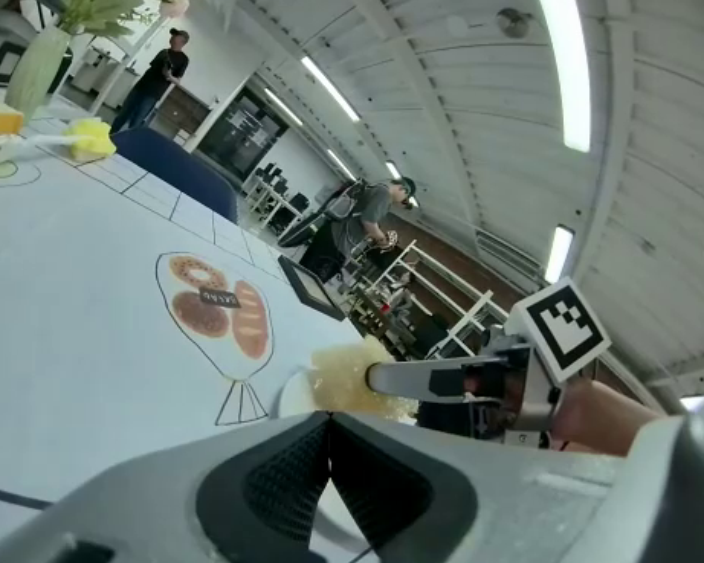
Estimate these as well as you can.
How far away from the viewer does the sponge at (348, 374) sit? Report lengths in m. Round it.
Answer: 0.2
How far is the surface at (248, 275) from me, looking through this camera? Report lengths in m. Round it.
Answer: 0.3
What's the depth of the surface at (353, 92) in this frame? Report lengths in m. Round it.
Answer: 3.1
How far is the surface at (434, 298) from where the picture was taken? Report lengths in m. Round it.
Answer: 4.1
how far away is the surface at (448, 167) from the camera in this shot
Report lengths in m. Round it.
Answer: 3.3
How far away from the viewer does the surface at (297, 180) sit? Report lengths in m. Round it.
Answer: 4.5
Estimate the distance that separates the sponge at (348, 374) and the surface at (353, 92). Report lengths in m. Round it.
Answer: 4.2
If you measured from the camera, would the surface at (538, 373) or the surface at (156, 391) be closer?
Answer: surface at (156, 391)
